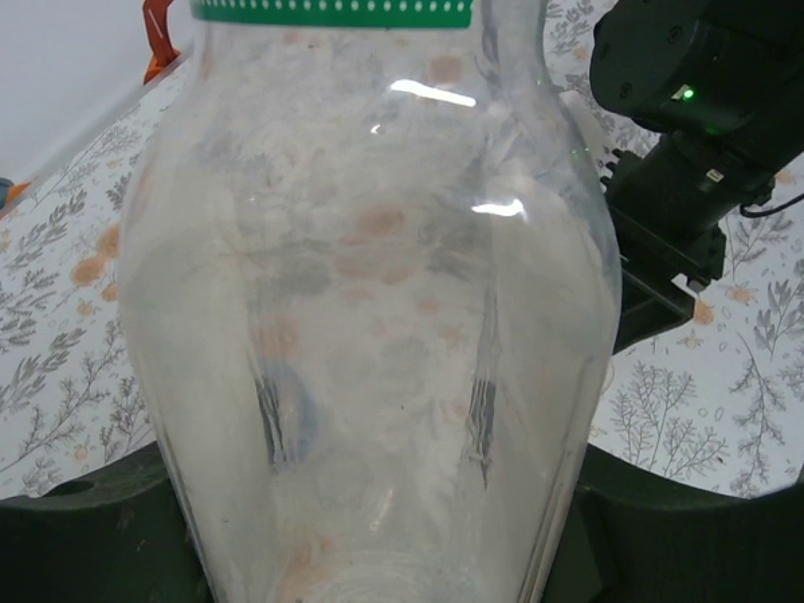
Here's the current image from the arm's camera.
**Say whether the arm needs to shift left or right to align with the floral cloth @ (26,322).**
left

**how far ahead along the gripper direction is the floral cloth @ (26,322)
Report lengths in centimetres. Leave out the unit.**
21.7

